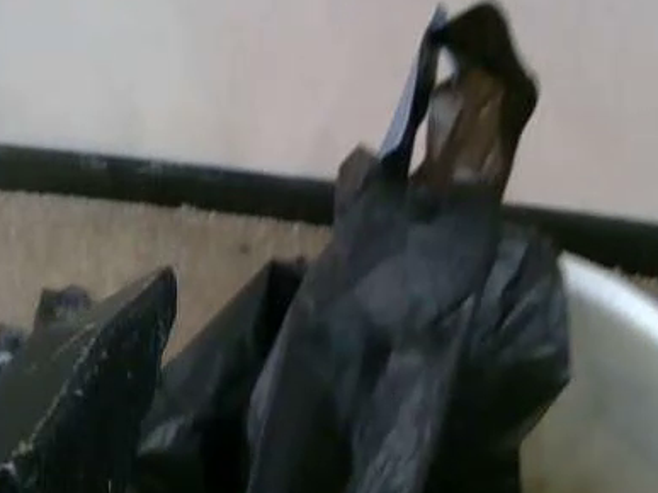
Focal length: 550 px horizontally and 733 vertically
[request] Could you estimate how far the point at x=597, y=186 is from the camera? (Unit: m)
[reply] 0.448 m
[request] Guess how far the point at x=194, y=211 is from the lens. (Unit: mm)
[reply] 596 mm
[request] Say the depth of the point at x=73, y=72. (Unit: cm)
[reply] 50.7 cm
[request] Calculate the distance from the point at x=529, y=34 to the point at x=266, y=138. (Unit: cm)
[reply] 23.9 cm
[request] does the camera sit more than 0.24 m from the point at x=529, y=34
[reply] yes
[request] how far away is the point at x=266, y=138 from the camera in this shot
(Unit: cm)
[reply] 50.8 cm
